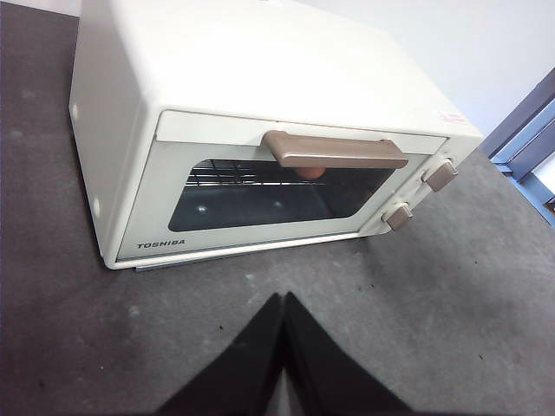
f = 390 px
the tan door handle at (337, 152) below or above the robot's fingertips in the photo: above
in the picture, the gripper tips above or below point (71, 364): above
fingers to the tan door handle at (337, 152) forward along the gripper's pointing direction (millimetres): 182
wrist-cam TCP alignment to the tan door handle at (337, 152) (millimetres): right: 39, up: 8
